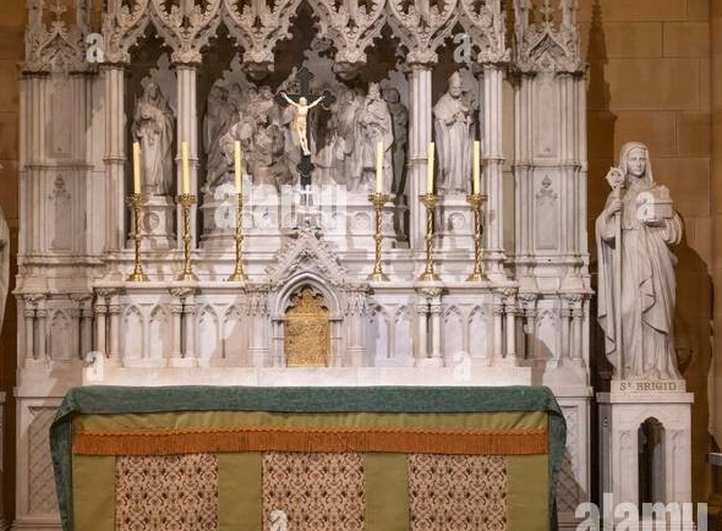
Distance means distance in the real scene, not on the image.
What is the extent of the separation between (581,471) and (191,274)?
286 cm

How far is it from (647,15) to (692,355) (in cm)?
248

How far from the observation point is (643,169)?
10.7 m

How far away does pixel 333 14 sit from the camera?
1061cm

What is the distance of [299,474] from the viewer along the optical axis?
8.92 metres

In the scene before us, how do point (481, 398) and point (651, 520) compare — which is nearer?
point (481, 398)

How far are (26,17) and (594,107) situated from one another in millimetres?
4152

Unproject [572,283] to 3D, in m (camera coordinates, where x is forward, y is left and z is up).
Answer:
(10.85, -1.41, -0.12)

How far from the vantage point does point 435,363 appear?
33.3 ft

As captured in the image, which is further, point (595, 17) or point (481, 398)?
point (595, 17)

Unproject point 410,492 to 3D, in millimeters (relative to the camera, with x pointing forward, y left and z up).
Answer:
(8955, -273, -1258)

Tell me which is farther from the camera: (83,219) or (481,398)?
(83,219)

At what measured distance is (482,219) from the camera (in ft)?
34.9

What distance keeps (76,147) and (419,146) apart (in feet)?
7.60

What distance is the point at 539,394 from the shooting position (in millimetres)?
9014

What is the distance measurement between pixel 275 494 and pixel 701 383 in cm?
400

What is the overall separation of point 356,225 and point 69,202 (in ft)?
6.41

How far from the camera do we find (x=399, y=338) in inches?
413

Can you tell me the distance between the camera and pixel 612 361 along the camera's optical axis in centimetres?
1084

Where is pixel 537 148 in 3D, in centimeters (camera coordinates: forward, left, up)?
(1094, -119, 79)

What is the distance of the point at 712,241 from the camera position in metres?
11.7
